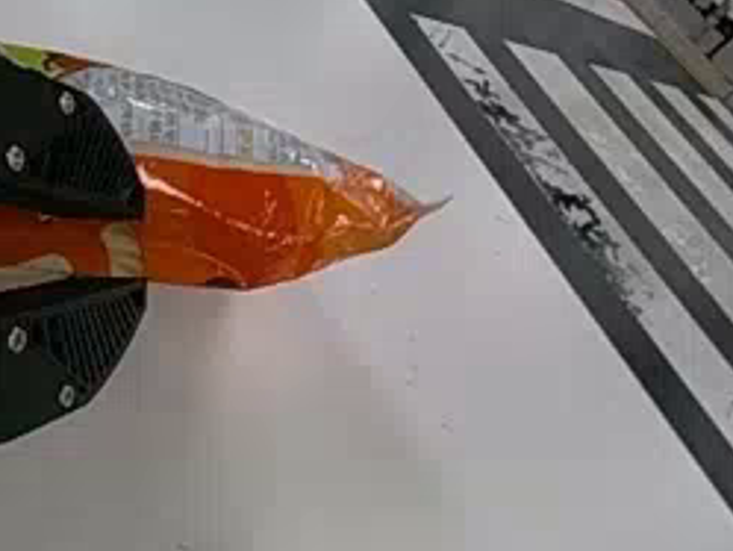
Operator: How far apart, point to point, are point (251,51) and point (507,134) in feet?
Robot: 7.5 feet
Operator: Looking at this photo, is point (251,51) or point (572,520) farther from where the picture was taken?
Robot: point (251,51)
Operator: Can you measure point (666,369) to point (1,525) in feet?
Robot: 7.4 feet
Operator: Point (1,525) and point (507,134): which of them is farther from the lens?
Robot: point (507,134)
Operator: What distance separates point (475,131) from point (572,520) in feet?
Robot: 7.4 feet
